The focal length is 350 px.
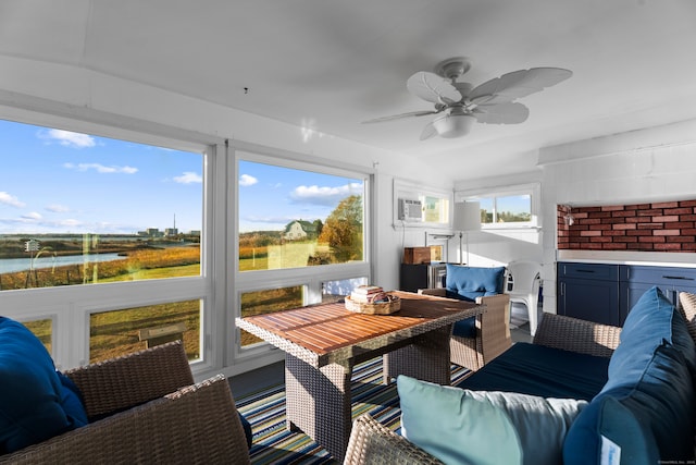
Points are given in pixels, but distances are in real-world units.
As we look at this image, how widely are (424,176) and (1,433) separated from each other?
4.96 metres

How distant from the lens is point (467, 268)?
338 cm

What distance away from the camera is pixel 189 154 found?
9.58 ft

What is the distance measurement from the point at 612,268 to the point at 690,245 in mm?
810

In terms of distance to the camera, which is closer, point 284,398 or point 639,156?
point 284,398

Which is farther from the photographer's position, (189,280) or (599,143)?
(599,143)

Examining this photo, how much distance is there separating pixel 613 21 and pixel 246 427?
267 centimetres

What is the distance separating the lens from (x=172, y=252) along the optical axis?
9.24ft

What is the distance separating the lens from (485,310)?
2.44 meters

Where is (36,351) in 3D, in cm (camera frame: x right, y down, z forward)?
(-100, 38, 111)

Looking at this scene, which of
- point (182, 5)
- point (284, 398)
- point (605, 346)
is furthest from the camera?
point (284, 398)

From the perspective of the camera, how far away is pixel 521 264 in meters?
4.46

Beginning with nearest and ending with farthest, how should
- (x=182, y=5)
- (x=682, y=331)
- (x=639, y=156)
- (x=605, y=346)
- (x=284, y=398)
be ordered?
1. (x=682, y=331)
2. (x=182, y=5)
3. (x=605, y=346)
4. (x=284, y=398)
5. (x=639, y=156)

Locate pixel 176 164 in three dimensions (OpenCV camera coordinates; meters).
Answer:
(-1.42, -0.56, 2.86)

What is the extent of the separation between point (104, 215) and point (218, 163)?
915 mm

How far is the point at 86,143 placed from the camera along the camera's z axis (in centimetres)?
245

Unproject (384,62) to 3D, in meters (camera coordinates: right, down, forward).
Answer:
(0.24, -1.11, 2.27)

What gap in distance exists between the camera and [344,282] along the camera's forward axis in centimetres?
399

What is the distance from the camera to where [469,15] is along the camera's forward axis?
5.85 ft

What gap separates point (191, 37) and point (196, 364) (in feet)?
7.83

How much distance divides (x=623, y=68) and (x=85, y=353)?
13.6ft

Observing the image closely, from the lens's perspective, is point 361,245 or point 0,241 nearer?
point 0,241

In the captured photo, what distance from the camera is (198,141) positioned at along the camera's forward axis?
2861 mm
